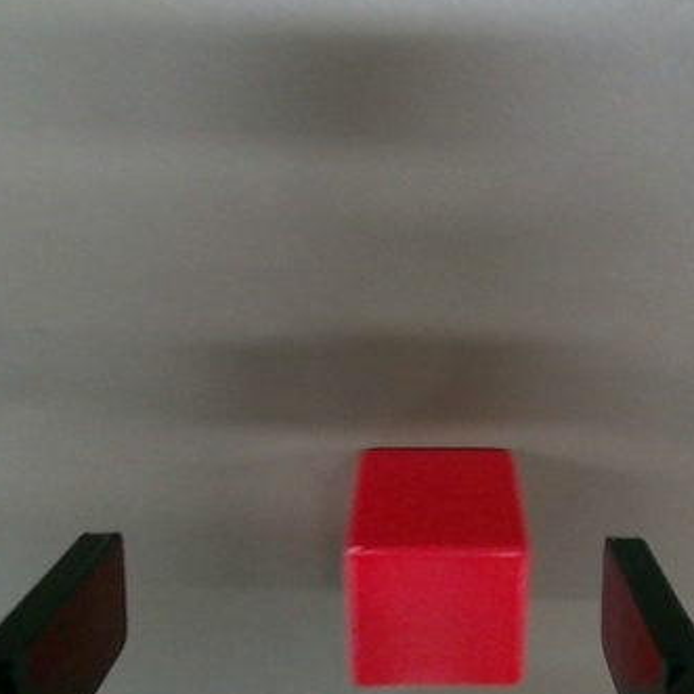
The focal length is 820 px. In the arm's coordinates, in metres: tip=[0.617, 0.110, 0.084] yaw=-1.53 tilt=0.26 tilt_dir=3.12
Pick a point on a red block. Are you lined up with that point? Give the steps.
Red block: at (437, 541)
Going straight down, the gripper lands at: (387, 354)
Offset right in the image: about 0.015 m
Offset up in the image: about -0.032 m
Image right, in the arm's axes = (cos(yaw), sin(yaw)) = (cos(-1.53), sin(-1.53)) = (0.041, -0.999)
Image up, in the arm's axes = (-sin(yaw), cos(yaw)) = (0.999, 0.041)
Move = offset right * image right + offset up * image up = 0.015 * (0.041, -0.999) + (-0.032) * (0.999, 0.041) = (-0.031, -0.016) m
Target = tip + move = (0.617, 0.110) + (-0.031, -0.016) = (0.586, 0.094) m
Length of the move = sqrt((-0.031)^2 + (-0.016)^2) = 0.035 m
Lined up (within 0.02 m)? 0.035 >= 0.02, so no
